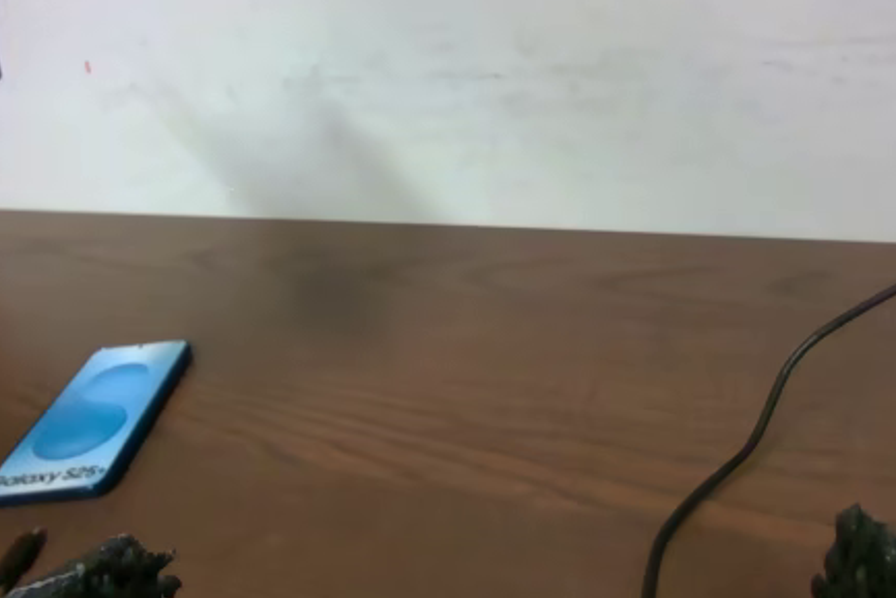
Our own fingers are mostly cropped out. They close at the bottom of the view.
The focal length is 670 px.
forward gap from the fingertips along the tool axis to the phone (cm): 24.6
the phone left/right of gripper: left
